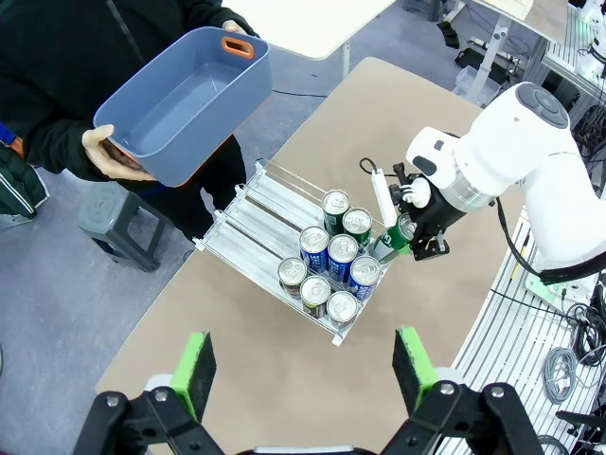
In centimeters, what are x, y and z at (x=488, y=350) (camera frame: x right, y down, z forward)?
(46.0, 30.2, 73.2)

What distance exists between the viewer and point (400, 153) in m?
0.804

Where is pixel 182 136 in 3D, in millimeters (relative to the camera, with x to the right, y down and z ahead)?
(-175, -134, 454)

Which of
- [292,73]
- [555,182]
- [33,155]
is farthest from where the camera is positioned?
[292,73]

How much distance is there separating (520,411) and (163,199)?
92.6 centimetres

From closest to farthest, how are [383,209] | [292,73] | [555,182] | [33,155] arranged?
[555,182], [383,209], [33,155], [292,73]

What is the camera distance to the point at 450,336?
63.4 cm

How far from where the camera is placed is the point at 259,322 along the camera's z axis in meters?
0.671

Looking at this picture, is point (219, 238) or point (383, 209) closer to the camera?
point (383, 209)

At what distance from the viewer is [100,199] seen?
1378 millimetres

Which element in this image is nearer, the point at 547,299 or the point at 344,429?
the point at 344,429

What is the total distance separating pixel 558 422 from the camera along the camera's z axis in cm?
62.4

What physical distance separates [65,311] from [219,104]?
1.819 m

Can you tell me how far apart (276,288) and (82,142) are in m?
0.465

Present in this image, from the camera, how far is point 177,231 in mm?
1763

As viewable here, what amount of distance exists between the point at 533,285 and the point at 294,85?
1.899 m

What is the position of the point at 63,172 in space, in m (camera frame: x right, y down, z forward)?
(-1.736, -0.417, 2.002)

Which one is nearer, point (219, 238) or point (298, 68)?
point (219, 238)

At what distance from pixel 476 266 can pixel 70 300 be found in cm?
201.5

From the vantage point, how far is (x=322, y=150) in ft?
2.686

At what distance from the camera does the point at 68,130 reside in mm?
496

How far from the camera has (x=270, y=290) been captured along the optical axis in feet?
2.272

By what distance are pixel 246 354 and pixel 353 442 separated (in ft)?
0.908
